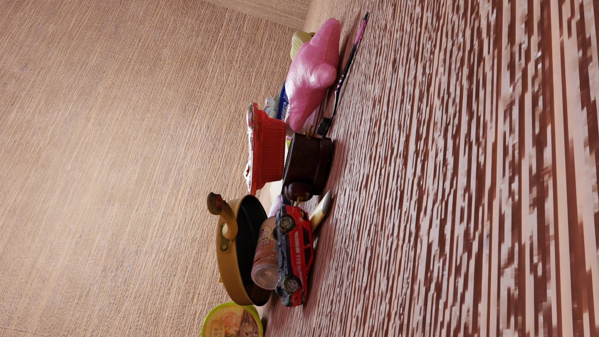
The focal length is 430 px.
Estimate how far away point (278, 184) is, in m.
0.959
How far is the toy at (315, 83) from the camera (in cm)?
76.9
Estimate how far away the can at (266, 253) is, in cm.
69.6
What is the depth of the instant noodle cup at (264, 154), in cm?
87.2
